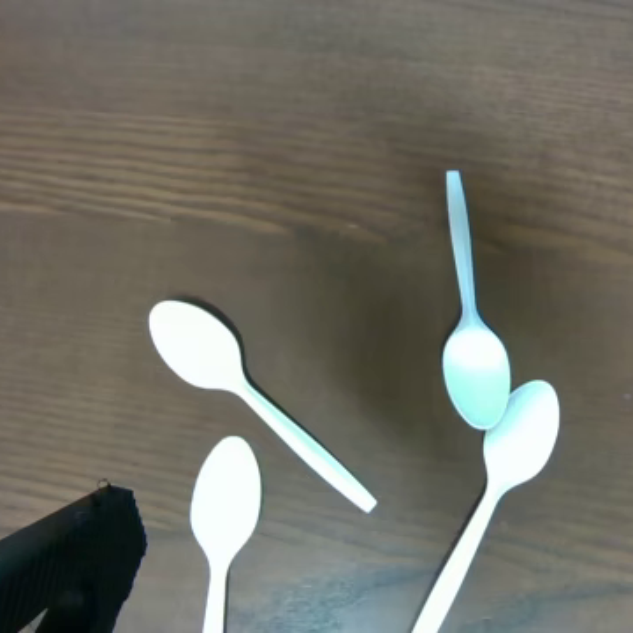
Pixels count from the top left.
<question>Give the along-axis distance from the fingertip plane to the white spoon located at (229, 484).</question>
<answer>Still 169 mm.</answer>
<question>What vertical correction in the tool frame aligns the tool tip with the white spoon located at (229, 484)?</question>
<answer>Go 147 mm down.</answer>
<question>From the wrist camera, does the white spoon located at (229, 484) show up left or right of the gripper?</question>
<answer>Confirmed: left.</answer>
